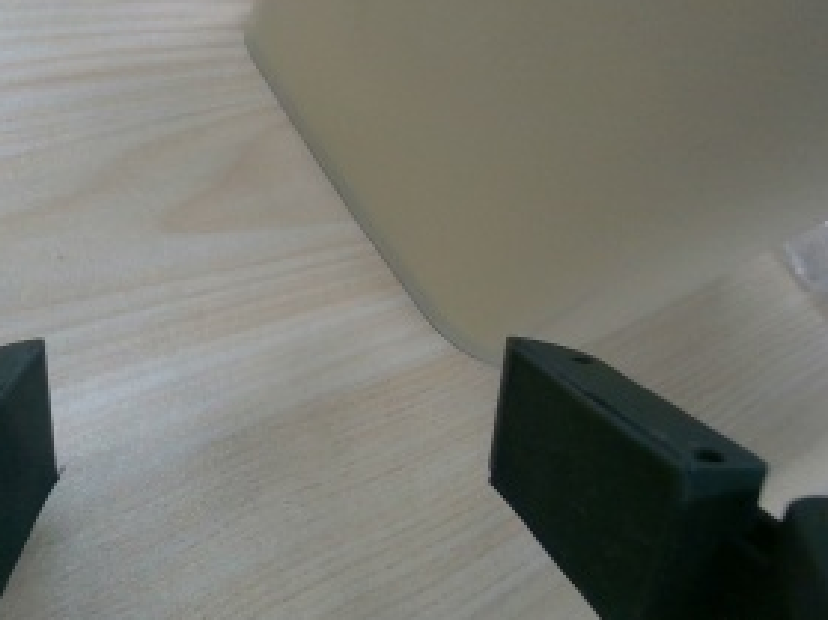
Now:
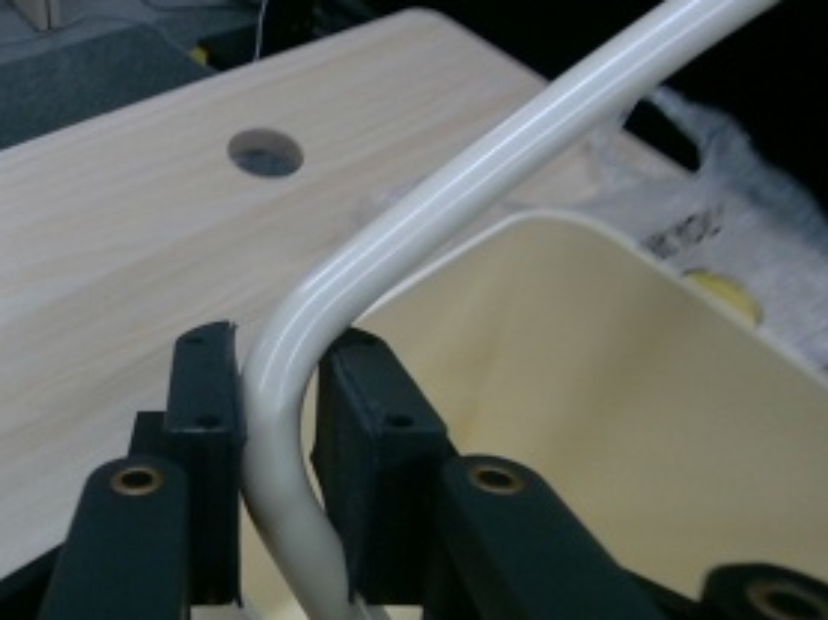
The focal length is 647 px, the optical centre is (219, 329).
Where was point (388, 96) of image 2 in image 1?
out of view
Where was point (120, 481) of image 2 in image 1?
on the gripper
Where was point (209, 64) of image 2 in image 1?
out of view
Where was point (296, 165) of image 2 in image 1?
out of view
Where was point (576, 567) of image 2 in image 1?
on the gripper
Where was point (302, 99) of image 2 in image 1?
out of view
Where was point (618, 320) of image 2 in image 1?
out of view
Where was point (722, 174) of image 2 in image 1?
out of view
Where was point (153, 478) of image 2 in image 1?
on the gripper
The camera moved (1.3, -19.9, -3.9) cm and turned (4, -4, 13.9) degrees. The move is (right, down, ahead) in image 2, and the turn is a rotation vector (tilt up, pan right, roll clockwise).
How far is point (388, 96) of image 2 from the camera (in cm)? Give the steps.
Same point in image 1: out of view, so can't triangulate
Depth by eye ≈ 47.0 cm
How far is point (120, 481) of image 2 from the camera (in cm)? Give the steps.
Same point in image 1: it moves with the camera, so can't triangulate
Depth by eye ≈ 7.3 cm
